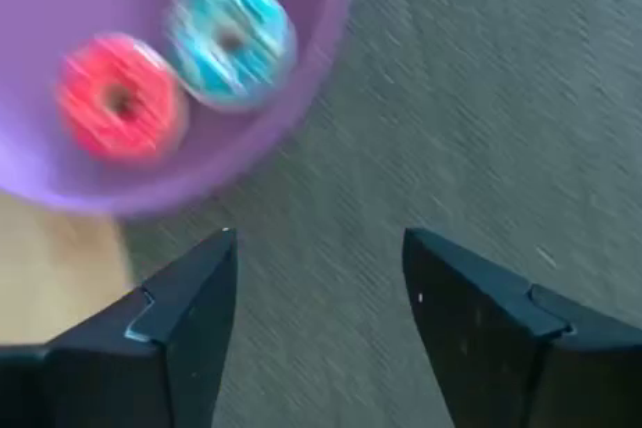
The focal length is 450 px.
**Question:** If the picture were flipped upside down, would the blue donut @ (231,32) be above the tiny red-iced sprinkled donut @ (124,103)?
**Answer:** No.

**Question:** After a pan to centre the tiny red-iced sprinkled donut @ (124,103) that goes twice as far as needed, on which side of centre does the tiny red-iced sprinkled donut @ (124,103) end up, right or left?
**Answer:** Right.

**Question:** If a zoomed-in crop is centered on the blue donut @ (231,32) and I want it on the tiny red-iced sprinkled donut @ (124,103) instead, which way do I slide the crop, right or left?
**Answer:** Left.

